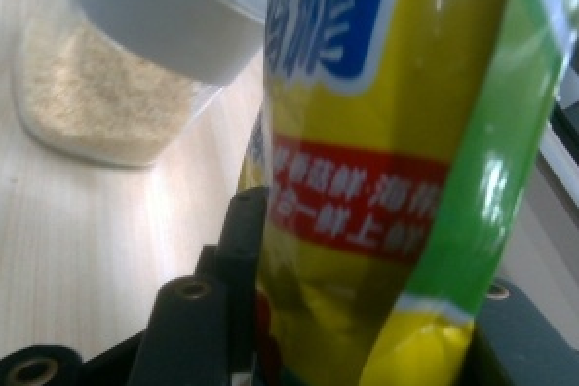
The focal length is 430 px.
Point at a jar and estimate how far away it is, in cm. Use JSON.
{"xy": [143, 32], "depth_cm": 14.8}
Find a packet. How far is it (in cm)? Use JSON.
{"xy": [418, 43], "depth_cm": 4.9}
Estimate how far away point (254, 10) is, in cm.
15.4
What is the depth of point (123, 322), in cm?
16.8
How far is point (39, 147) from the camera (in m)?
0.181
